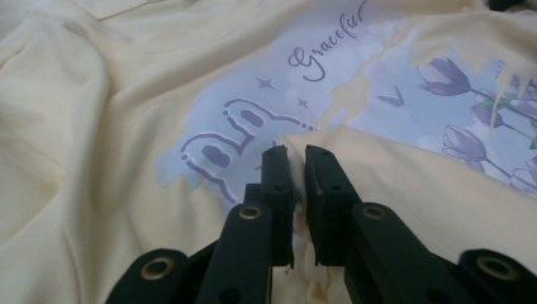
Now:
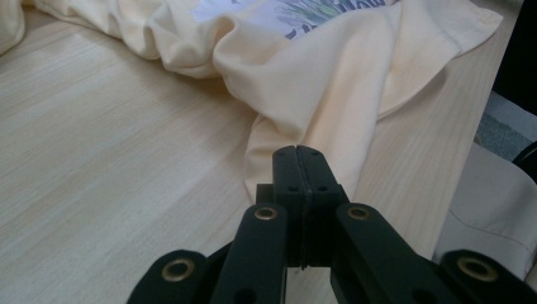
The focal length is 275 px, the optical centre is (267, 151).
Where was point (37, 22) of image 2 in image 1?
out of view
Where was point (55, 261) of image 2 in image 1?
out of view
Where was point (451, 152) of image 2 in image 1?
out of view
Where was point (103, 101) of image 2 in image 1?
out of view
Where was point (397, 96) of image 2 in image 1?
out of view
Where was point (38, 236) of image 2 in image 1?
out of view
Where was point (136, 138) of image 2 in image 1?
out of view
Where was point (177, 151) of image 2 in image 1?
out of view
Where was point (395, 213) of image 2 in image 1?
out of view
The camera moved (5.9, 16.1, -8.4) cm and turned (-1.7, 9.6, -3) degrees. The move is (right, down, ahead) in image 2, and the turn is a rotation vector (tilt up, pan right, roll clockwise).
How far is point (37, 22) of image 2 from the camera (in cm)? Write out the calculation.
Match in image 1: out of view, so can't triangulate
Depth ≈ 15.4 cm
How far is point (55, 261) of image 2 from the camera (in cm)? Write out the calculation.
Match in image 1: out of view, so can't triangulate
Depth ≈ 9.9 cm
